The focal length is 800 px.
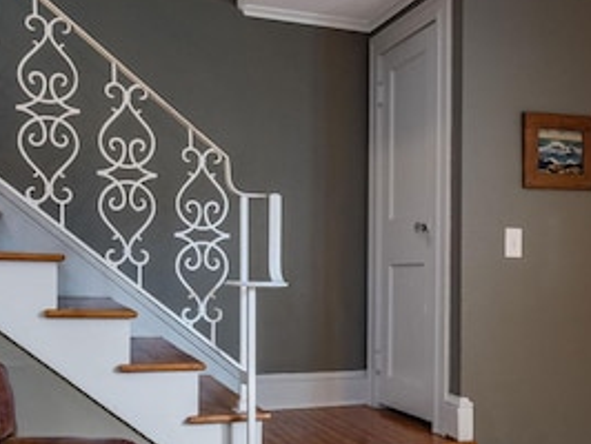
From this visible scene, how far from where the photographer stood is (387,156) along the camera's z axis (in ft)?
13.7

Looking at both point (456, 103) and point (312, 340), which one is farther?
point (312, 340)

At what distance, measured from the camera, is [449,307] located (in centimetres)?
349

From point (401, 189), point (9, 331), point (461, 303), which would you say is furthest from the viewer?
point (401, 189)

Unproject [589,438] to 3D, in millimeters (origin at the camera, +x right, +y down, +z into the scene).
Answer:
(1334, 981, 3532)

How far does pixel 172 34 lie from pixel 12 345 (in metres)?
2.08

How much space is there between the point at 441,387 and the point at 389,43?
1.80 meters

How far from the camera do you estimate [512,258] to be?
11.4 feet

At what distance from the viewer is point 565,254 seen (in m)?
3.56

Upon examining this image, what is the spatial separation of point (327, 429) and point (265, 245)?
1.13 meters

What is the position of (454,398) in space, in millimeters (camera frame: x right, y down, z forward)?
(688, 763, 3403)

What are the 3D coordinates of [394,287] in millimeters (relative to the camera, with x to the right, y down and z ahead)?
(509, 337, 4063)

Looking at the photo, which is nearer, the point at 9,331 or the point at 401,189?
the point at 9,331

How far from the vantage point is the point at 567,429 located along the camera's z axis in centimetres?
351

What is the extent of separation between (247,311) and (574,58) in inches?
75.4

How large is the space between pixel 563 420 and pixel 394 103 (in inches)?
69.3

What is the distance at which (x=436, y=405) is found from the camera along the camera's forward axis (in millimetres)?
3538

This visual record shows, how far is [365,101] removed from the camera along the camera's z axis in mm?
4455

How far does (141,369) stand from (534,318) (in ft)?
5.67

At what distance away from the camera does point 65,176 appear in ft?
13.3

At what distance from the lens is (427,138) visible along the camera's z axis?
3.75 m

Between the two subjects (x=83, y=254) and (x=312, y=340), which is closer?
(x=83, y=254)

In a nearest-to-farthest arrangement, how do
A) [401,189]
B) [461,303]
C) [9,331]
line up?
[9,331], [461,303], [401,189]
